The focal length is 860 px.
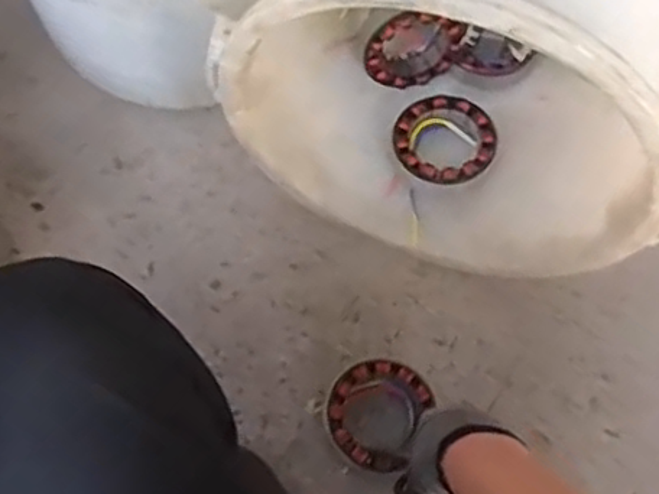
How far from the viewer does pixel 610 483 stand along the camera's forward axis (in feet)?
2.964

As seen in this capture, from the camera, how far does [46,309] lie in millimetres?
499

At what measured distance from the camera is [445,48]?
97.9cm

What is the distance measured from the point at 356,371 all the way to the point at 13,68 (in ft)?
1.719

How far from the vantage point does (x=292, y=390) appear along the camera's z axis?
0.911m

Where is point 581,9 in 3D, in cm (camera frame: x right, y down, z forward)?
(19.9, -18.7, 67.8)

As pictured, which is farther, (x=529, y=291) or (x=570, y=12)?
(x=529, y=291)

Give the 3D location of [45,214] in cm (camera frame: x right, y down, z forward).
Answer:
(-31.8, -3.6, 95.2)

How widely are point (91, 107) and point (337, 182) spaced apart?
0.298 m

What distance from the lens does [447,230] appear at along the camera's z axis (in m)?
0.951

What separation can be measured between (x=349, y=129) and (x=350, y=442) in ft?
1.121

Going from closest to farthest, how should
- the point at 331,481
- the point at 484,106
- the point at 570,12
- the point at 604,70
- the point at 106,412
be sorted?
the point at 106,412 → the point at 604,70 → the point at 570,12 → the point at 331,481 → the point at 484,106

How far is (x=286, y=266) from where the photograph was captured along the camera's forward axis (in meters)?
0.949

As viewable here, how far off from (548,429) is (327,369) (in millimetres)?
245

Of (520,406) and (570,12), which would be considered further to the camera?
(520,406)

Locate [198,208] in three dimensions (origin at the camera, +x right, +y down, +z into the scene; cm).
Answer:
(-14.8, -4.3, 96.7)

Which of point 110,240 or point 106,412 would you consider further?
point 110,240

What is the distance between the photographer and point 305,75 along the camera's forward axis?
3.048 ft

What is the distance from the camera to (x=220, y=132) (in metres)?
1.012

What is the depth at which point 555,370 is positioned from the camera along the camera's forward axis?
928 millimetres

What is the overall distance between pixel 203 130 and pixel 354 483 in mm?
437

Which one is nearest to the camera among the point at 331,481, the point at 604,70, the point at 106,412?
the point at 106,412

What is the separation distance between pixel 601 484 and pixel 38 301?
0.649 m
